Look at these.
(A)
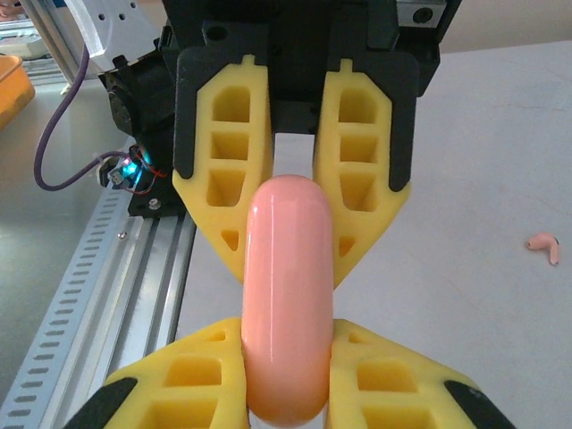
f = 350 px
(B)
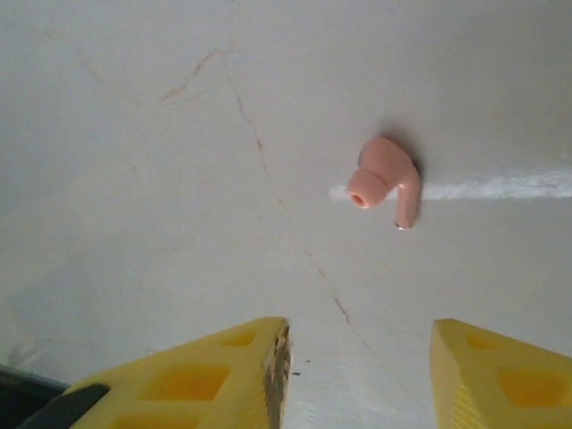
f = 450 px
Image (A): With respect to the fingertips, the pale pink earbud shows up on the right side of the frame.
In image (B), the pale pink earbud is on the right.
